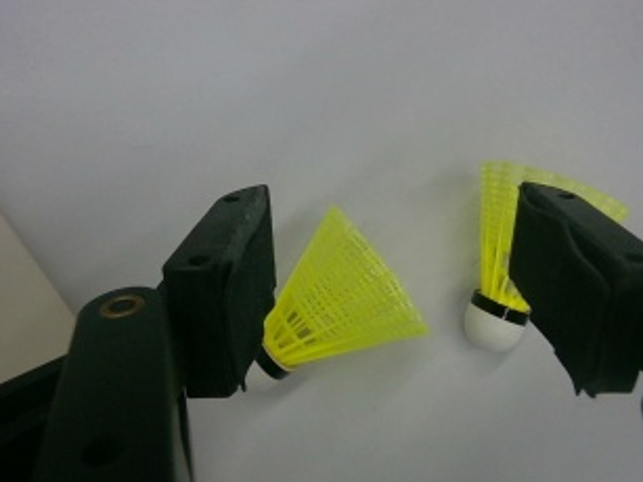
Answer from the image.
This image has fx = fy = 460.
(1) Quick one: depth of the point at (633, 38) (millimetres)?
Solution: Approximately 249 millimetres.
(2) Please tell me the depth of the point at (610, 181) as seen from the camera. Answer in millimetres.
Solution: Approximately 233 millimetres.
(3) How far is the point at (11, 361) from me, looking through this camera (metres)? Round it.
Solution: Approximately 0.20 metres.
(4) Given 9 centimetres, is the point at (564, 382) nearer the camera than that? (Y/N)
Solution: N.
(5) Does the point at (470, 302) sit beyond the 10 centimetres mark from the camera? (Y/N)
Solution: Y.
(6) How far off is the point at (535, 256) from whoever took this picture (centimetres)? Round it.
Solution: Approximately 9 centimetres.
